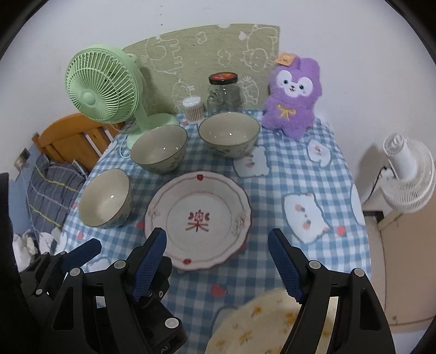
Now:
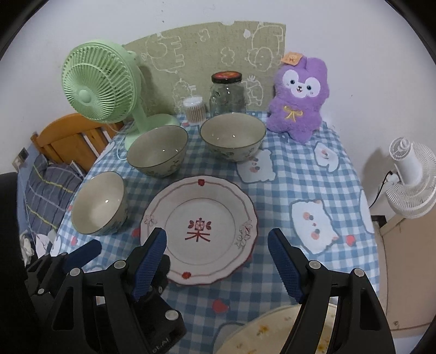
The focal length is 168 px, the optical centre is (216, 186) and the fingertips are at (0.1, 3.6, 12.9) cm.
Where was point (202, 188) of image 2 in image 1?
[201, 183]
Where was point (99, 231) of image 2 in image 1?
[105, 224]
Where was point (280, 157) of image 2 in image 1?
[274, 153]
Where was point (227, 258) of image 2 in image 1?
[224, 245]
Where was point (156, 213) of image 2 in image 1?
[158, 206]
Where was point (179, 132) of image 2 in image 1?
[179, 131]
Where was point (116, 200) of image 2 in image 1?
[122, 195]
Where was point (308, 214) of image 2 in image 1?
[300, 206]
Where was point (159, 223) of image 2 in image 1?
[162, 215]
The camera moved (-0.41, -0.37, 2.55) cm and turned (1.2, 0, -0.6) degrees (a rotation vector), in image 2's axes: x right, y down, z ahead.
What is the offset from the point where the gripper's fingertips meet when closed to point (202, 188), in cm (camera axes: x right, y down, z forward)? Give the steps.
Same point in image 1: (201, 183)
Lens distortion: small
With the camera's turn undone = (201, 183) rotated by (-1.2, 0, 0.6) degrees = (201, 186)
Disparity in y = 186 - 188 = -2 px, too small to triangulate
Estimated depth ≈ 28.6 cm
Right of the camera = (x - centre x) · depth / focal length = (202 - 216) · 28.6 / 168 = -2.4 cm
Down from the camera = (y - centre y) · depth / focal length = (188 - 186) · 28.6 / 168 = 0.3 cm
From the fingertips = (right, down, depth) - fingertips = (-2.4, 0.3, 28.6) - (0.1, 3.6, 12.9) = (-2.5, -3.3, 15.7) cm
If I closed now, would that point be between the fingertips? no
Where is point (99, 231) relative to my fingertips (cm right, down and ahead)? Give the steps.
Same point in image 1: (105, 224)
Lens distortion: too large to triangulate
Estimated depth ≈ 19.9 cm
Right of the camera ≈ -17.5 cm
Down from the camera ≈ 6.6 cm
From the fingertips = (right, down, depth) - fingertips = (-17.5, 6.6, 19.9) - (0.1, 3.6, 12.9) = (-17.6, 3.0, 7.0) cm
If I closed now, would that point be between the fingertips? no
